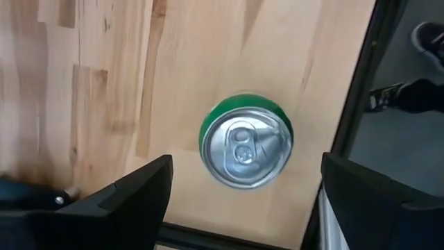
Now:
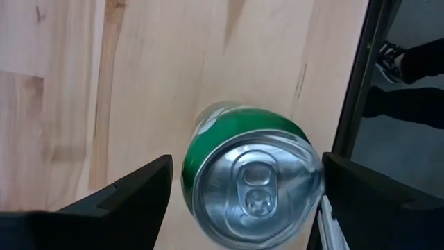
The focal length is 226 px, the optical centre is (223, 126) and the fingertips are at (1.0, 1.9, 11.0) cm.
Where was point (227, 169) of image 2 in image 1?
[223, 133]
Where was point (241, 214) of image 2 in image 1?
[234, 163]
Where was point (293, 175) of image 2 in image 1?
[264, 136]
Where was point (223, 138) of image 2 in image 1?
[220, 113]
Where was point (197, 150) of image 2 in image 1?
[206, 122]
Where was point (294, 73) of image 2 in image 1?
[301, 69]
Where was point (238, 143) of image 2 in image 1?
[230, 116]
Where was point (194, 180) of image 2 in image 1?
[203, 141]
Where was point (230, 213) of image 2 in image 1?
[227, 162]
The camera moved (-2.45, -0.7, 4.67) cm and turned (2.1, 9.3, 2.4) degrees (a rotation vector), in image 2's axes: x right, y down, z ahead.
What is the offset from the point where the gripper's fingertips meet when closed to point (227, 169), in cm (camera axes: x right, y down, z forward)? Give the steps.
In image 1: (223, 133)
Lens distortion: small
With the camera's turn undone = (223, 133) rotated by (-2.1, -9.3, -2.4) degrees = (186, 142)
Parallax in x = 186 - 227 = -41 px
Pixels from centre = 186 - 223 = -37 px
Depth = (focal length * move right - pixels from centre * move ahead) / parallax = (226 * (-2.45) - (-37) * 4.67) / (-41) = (-553.7 - (-172.79)) / (-41) = -380.91 / (-41) = 9.3 cm
Right of the camera = (x - centre x) * depth / focal length = (227 - 223) * 9.3 / 226 = 0.2 cm
Down from the camera = (y - centre y) * depth / focal length = (169 - 126) * 9.3 / 226 = 1.8 cm
Offset = (right, down, depth) - fingertips = (0.2, 1.8, 9.3) - (1.0, 1.9, 11.0) = (-0.8, -0.1, -1.7) cm
Would closing now pinch that exact spot? yes
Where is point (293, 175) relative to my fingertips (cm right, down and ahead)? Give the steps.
In image 1: (264, 136)
Lens distortion: small
With the camera's turn undone = (264, 136) rotated by (-2.1, -9.3, -2.4) degrees = (227, 143)
Parallax in x = 227 - 293 = -66 px
Pixels from centre = 227 - 223 = 4 px
Depth = (focal length * move right - pixels from centre * move ahead) / parallax = (226 * (-2.45) - 4 * 4.67) / (-66) = (-553.7 - 18.68) / (-66) = -572.38 / (-66) = 8.7 cm
Right of the camera = (x - centre x) * depth / focal length = (293 - 223) * 8.7 / 226 = 2.7 cm
Down from the camera = (y - centre y) * depth / focal length = (175 - 126) * 8.7 / 226 = 1.9 cm
Offset = (right, down, depth) - fingertips = (2.7, 1.9, 8.7) - (1.0, 1.9, 11.0) = (1.7, 0.0, -2.3) cm
Would closing now pinch that exact spot? yes
